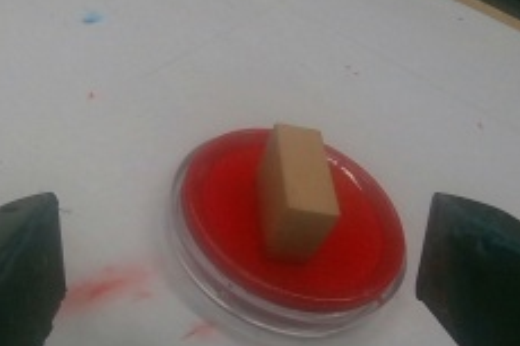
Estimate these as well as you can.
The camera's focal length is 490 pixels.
**Question:** Can u tell how long the little tan block is
**Answer:** approx. 1.6 inches

**Question:** What's the spatial distance between the red dish at (222,218) and the little tan block at (299,193)?
**Answer:** approx. 1.1 inches

**Question:** Looking at this photo, what's the depth of the red dish?
**Answer:** approx. 5.9 inches

**Question:** depth of the little tan block
**Answer:** approx. 5.2 inches

